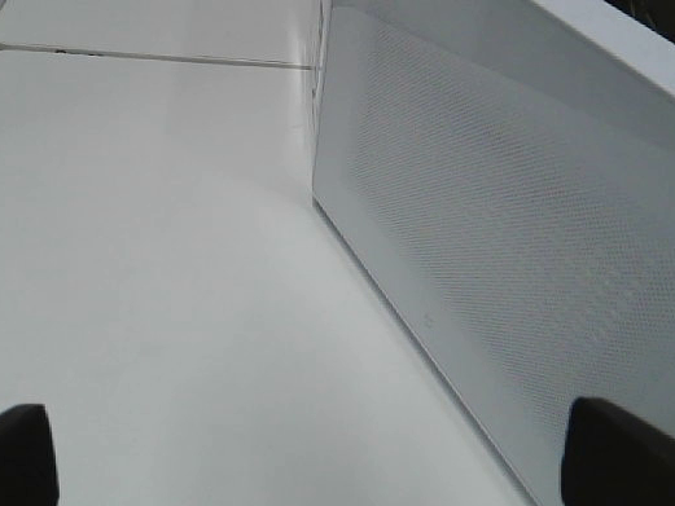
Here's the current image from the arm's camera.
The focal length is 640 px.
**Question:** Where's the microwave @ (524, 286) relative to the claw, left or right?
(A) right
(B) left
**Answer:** (A)

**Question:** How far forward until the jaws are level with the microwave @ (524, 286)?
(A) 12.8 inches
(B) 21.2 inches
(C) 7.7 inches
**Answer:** (C)

